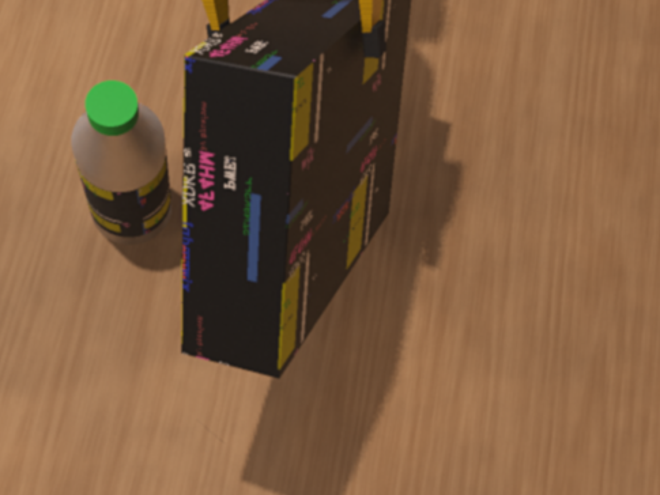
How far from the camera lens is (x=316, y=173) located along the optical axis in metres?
0.56

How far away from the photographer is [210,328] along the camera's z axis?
57.7 centimetres

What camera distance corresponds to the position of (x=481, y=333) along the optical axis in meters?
0.78

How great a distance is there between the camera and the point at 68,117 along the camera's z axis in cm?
80.8

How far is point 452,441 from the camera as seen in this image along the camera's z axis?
75.4 centimetres

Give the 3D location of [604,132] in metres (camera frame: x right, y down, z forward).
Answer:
(0.213, -0.089, 0.847)

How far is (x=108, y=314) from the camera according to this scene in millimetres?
761

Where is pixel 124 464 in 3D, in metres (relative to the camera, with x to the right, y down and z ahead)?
(-0.135, 0.142, 0.728)

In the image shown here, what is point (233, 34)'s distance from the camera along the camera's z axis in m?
0.54

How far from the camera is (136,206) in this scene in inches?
28.16

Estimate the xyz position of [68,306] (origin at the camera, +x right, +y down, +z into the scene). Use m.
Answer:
(-0.179, 0.040, 0.760)

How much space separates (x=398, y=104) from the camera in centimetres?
70.7
